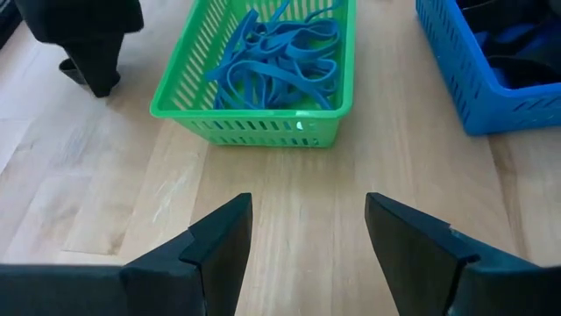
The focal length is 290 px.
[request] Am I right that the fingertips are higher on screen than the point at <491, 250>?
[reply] Yes.
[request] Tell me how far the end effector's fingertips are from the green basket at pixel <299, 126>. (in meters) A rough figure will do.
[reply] Around 0.06 meters, I'd say.
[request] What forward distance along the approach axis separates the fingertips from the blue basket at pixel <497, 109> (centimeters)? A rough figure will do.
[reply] 4 centimeters along the approach axis.
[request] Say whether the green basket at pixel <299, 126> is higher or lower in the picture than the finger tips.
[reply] The green basket at pixel <299, 126> is higher in the picture.
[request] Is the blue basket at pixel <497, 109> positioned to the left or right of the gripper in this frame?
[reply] Easy: right.
